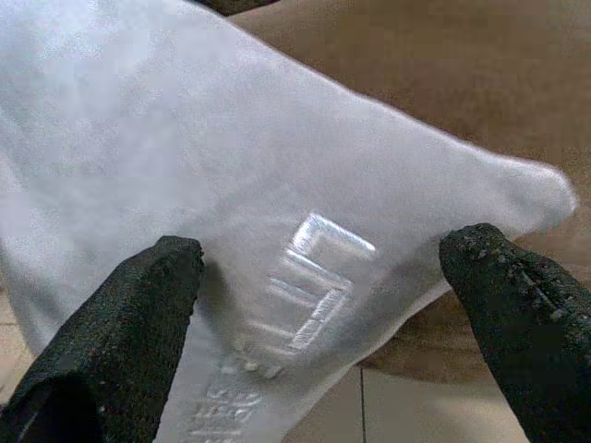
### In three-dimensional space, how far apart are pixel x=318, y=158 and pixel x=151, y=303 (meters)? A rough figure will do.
Around 0.06 metres.

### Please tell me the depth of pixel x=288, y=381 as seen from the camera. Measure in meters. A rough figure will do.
That's 0.13 metres.

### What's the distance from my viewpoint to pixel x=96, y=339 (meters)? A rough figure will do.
About 0.06 metres.

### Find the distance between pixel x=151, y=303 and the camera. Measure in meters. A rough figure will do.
It's 0.07 metres away.

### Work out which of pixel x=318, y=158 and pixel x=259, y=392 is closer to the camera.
Pixel x=318, y=158 is nearer the lens.

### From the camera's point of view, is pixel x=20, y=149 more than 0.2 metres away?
Nope

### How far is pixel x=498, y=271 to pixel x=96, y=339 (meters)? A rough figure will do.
I'd say 0.08 metres.

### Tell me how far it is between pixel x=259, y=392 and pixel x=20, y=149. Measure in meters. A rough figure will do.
The distance is about 0.11 metres.

